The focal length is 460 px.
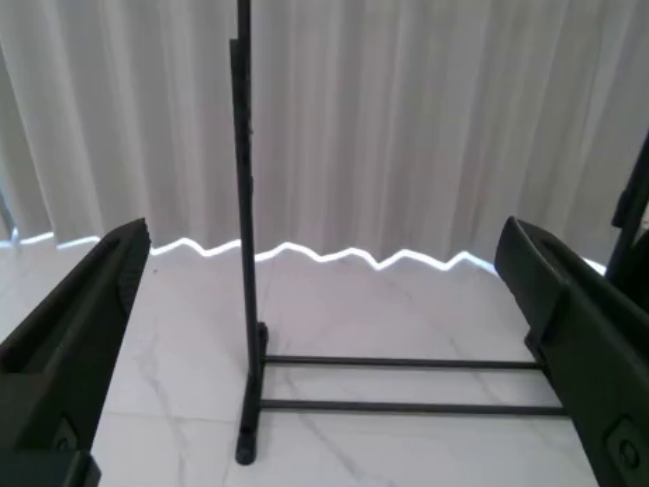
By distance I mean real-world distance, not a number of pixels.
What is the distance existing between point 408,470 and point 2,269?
134.6 centimetres

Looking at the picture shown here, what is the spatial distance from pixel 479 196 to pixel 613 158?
1.306ft

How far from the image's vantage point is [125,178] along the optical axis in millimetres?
1436

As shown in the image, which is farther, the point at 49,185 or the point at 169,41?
the point at 49,185

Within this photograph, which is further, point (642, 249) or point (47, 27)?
point (47, 27)

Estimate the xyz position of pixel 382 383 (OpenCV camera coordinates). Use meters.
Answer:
(0.136, 0.337, 1.100)

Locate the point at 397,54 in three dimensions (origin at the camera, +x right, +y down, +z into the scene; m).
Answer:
(0.203, -0.533, 1.296)

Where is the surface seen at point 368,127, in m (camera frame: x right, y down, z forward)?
(0.130, -0.352, 1.397)

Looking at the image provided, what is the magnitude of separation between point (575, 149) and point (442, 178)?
1.263ft

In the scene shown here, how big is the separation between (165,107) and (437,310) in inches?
40.11

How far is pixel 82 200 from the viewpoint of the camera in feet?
4.790

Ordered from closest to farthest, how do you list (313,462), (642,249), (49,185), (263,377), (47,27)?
(642,249) < (313,462) < (263,377) < (47,27) < (49,185)

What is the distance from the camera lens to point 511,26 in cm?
126.7

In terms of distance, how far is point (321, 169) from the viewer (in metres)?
1.445

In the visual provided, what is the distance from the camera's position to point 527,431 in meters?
1.008

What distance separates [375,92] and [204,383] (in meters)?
0.936

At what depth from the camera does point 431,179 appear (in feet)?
4.845

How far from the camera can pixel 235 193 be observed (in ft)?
4.851

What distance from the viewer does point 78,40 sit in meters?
1.229

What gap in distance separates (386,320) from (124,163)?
955mm

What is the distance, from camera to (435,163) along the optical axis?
145.2 cm

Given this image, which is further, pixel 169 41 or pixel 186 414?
pixel 169 41

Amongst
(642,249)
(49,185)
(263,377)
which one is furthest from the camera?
(49,185)
